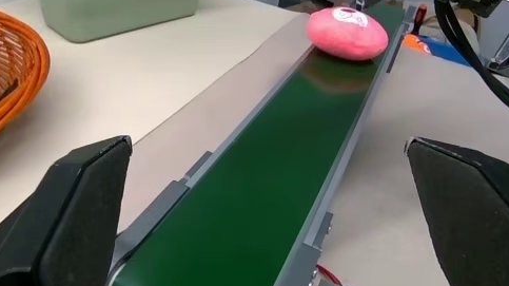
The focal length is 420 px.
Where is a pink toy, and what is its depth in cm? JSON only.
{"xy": [348, 33], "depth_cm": 46.0}
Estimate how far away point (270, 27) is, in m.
0.694
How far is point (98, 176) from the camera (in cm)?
7.9
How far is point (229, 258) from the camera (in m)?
0.237
